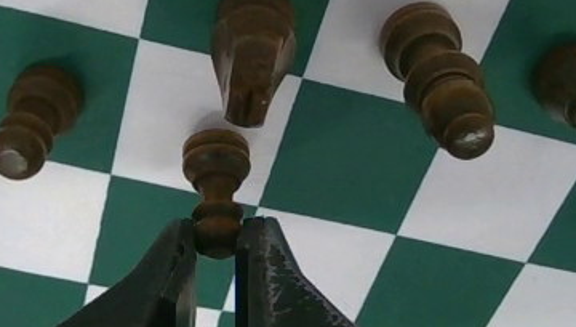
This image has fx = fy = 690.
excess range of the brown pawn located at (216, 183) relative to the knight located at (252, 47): 4 centimeters
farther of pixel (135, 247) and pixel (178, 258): Pixel (135, 247)
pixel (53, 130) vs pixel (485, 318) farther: Pixel (485, 318)
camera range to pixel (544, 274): 19 centimeters
